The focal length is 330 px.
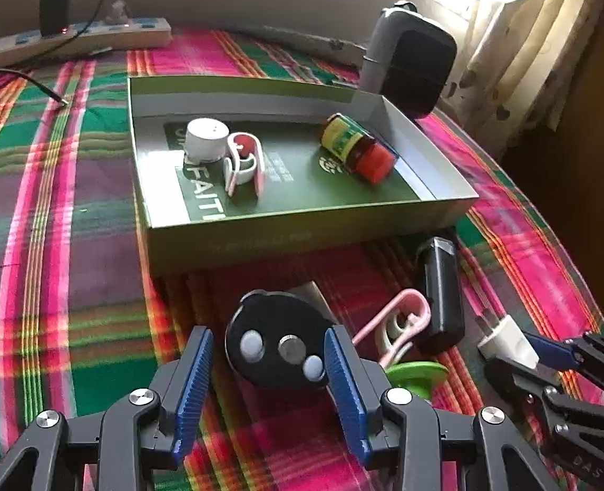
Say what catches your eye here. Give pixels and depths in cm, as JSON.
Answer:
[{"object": "white cap", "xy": [205, 138], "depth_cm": 18.3}, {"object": "pink clip", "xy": [244, 163], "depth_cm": 18.9}, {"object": "red-lidded jar", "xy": [355, 148], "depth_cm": 22.8}, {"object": "plaid cloth", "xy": [3, 272], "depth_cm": 10.7}, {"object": "black bar", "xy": [441, 292], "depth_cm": 16.2}, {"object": "black round disc", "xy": [278, 344], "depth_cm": 11.6}]

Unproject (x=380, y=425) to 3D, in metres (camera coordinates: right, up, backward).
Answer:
(0.021, -0.045, -0.071)

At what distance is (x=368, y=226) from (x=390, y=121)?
16.8 cm

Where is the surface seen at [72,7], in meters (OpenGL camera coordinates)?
(-0.346, 0.386, -0.311)

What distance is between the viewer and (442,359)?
0.165 metres

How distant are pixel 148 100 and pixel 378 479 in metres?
0.268

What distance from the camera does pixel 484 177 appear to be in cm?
36.5

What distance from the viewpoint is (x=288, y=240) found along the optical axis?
159 millimetres

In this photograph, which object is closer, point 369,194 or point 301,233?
point 301,233

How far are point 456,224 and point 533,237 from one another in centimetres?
16.0

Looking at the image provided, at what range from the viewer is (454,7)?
580mm

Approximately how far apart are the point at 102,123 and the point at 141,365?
0.180m

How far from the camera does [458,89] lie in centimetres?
59.3

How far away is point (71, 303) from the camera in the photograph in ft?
0.376

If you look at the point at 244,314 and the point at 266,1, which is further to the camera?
the point at 266,1

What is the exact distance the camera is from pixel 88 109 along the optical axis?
19.9 centimetres

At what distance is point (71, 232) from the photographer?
0.443ft

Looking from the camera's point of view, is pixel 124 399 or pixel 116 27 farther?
pixel 116 27
